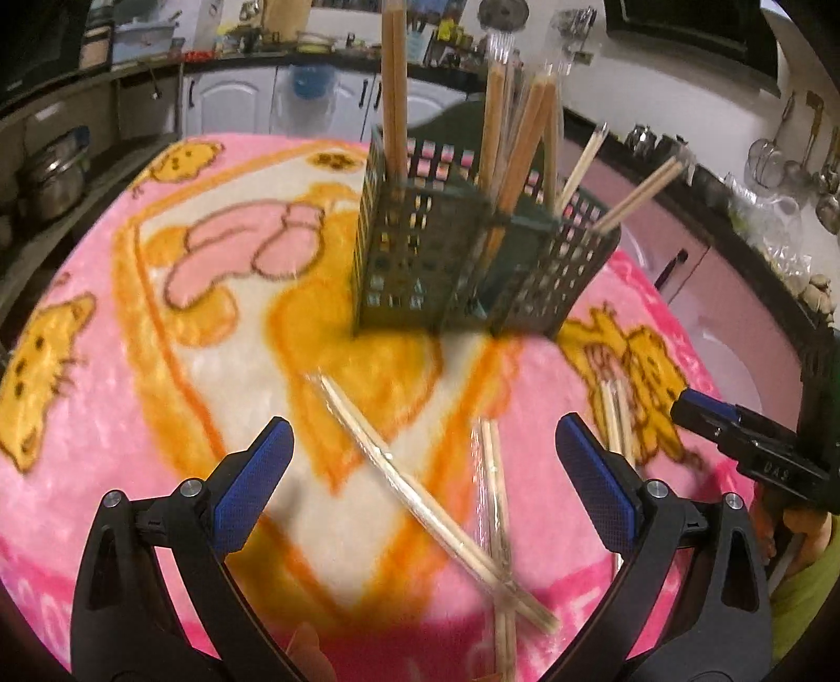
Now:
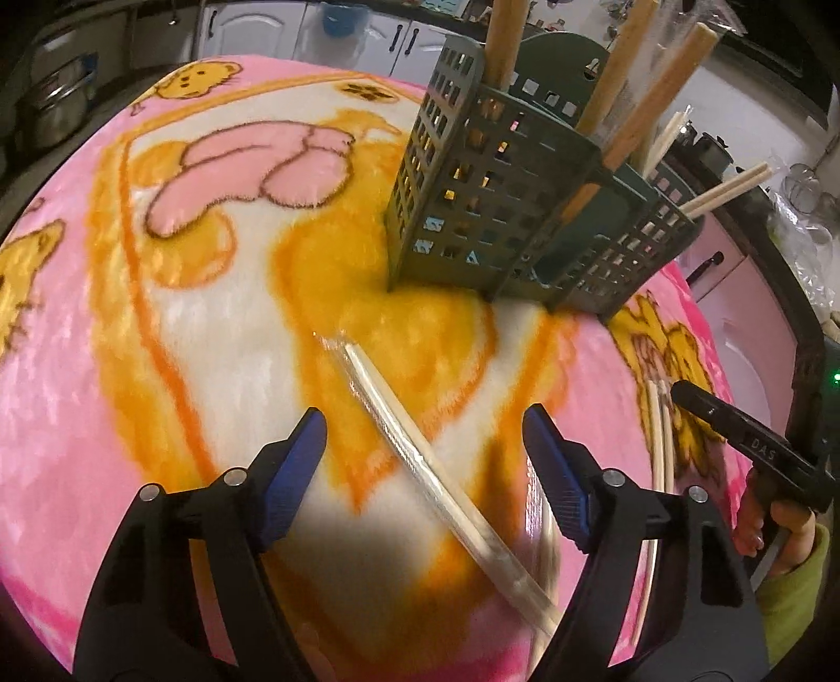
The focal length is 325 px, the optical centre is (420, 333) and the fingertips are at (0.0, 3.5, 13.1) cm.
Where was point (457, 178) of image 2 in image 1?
[386, 246]
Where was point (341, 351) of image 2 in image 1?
[318, 382]
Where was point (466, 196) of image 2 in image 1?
[397, 257]
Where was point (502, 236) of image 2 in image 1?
[433, 283]
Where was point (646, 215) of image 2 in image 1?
[554, 242]
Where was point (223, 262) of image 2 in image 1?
[229, 325]
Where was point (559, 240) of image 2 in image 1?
[493, 274]
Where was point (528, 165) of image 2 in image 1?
[438, 226]
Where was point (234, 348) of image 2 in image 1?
[243, 387]
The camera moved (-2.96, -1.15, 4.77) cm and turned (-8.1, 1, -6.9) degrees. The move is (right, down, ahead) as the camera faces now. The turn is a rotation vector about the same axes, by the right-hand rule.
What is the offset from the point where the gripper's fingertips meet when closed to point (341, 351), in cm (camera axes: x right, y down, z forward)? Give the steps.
Same point in image 1: (318, 382)
Lens distortion: too large to triangulate
Depth by eye ≈ 13.5 cm
Right of the camera = (x − centre x) × depth / focal length = (341 − 420) × 13.5 / 325 = -3.3 cm
Down from the camera = (y − centre y) × depth / focal length = (351 − 333) × 13.5 / 325 = 0.7 cm
From the fingertips = (right, down, depth) − fingertips = (-3.3, 0.7, 13.5) − (0.0, 3.5, 13.1) = (-3.3, -2.8, 0.4) cm
Between the fingers? no
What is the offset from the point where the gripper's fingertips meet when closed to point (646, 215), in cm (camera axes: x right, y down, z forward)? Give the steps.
Same point in image 1: (554, 242)
Lens distortion: too large to triangulate
Depth by eye ≈ 13.5 cm
Right of the camera ≈ 12.2 cm
Down from the camera ≈ -6.4 cm
From the fingertips = (right, down, depth) − fingertips = (12.2, -6.4, 13.5) − (0.0, 3.5, 13.1) = (12.2, -9.9, 0.4) cm
Between the fingers? no
